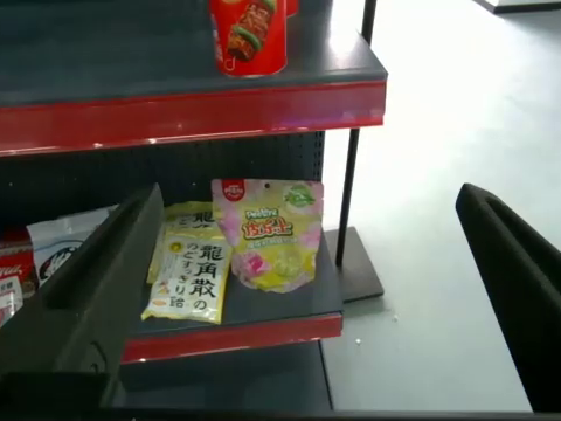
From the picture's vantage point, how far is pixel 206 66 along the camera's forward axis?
13.92 inches

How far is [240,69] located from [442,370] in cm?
113.1

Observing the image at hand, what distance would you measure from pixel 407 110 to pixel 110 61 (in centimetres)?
198.2

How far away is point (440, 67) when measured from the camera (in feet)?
7.995

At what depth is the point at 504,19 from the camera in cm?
297.1

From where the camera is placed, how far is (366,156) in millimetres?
1849

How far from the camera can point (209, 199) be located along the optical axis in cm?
82.6

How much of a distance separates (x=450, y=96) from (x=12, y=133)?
2.321 meters

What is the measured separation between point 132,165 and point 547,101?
7.821ft

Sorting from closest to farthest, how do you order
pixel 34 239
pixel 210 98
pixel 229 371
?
1. pixel 210 98
2. pixel 34 239
3. pixel 229 371

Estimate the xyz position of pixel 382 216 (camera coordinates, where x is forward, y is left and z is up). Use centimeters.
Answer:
(158.5, -41.5, -2.7)

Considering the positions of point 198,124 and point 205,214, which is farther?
point 205,214

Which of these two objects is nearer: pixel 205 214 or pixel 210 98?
pixel 210 98

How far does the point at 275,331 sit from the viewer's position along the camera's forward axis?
0.654 metres

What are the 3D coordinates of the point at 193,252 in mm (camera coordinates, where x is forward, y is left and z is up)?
(712, 166, -78)

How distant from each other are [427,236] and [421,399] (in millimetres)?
631

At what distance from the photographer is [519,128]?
2.025m

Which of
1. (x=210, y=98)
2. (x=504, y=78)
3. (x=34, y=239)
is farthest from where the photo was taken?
(x=504, y=78)

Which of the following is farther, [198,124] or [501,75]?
[501,75]

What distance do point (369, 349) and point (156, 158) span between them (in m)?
0.860

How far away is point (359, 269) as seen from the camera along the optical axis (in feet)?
4.477

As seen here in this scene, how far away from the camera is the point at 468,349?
118.6cm

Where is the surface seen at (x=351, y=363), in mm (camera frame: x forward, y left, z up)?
(1156, -209, -462)
